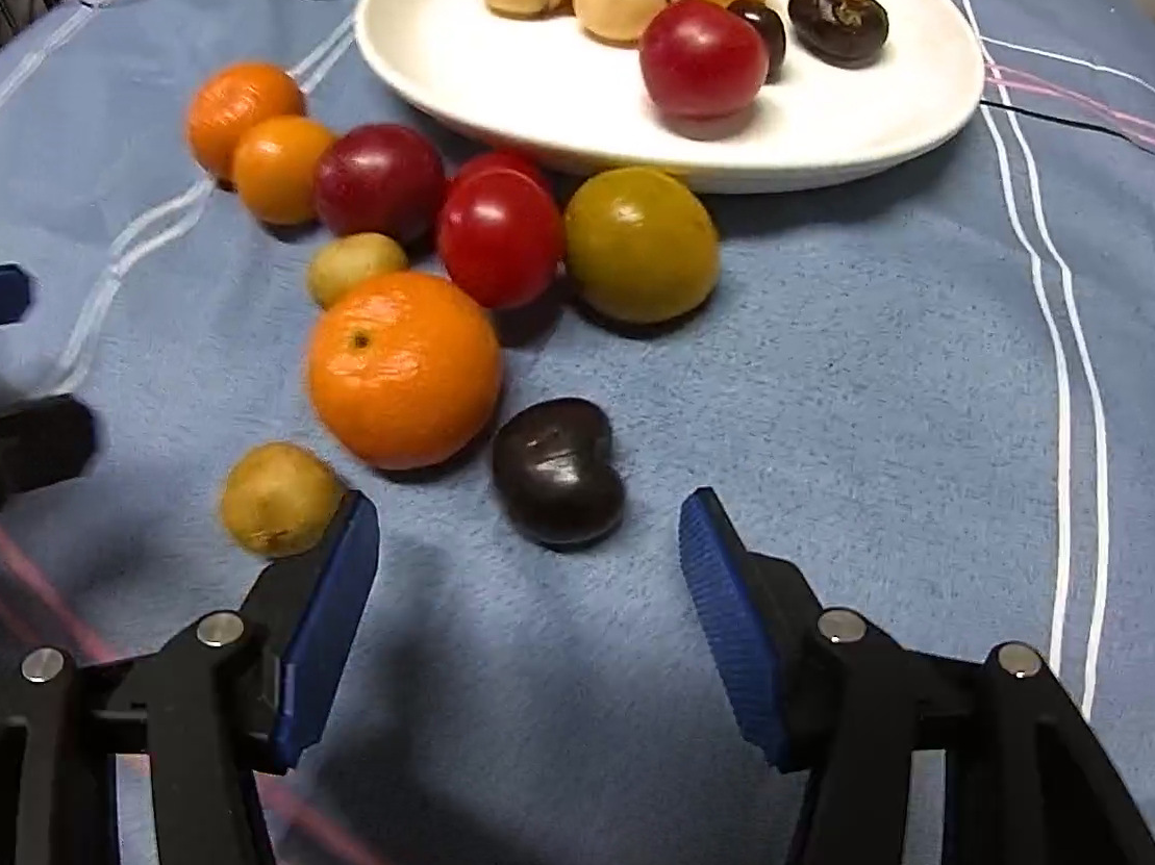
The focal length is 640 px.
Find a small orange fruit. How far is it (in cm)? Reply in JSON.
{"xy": [404, 358], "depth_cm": 12.8}
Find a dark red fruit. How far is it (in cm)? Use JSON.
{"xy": [502, 226], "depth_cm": 14.1}
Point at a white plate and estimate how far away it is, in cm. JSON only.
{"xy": [560, 95], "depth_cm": 22.3}
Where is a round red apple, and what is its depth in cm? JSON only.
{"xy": [699, 52], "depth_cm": 17.8}
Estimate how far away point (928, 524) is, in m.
0.126
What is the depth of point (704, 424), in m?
0.149
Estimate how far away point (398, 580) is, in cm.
13.3
